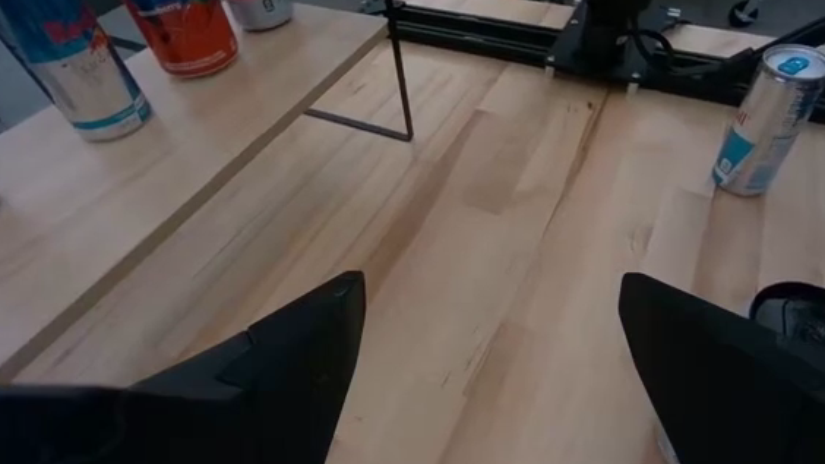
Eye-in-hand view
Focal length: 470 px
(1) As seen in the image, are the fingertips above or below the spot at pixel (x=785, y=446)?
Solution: above
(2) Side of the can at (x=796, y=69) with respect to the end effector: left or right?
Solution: right
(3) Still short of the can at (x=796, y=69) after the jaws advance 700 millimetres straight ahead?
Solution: no
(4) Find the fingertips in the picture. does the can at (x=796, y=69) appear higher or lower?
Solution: higher
